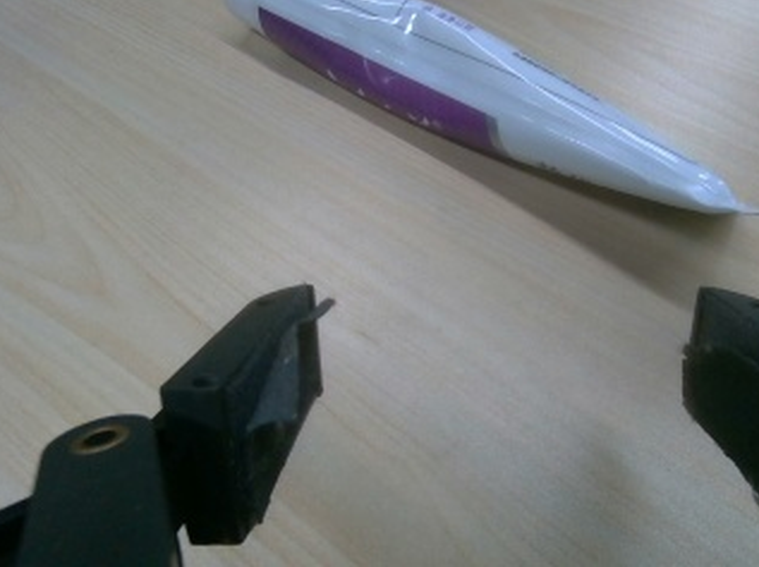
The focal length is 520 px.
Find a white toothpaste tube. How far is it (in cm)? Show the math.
Pixel: (381, 41)
Edges: (468, 144), (516, 47)
Size in pixels = √((516 − 468)² + (144 − 47)²) = 108 px
Real size ≈ 3.2 cm
Distance from the camera = focal length × real size ÷ size in pixels = 520 × 3.2 ÷ 108 = 15.4 cm
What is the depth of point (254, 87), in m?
0.196
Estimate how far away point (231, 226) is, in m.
0.165
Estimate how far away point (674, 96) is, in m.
0.189
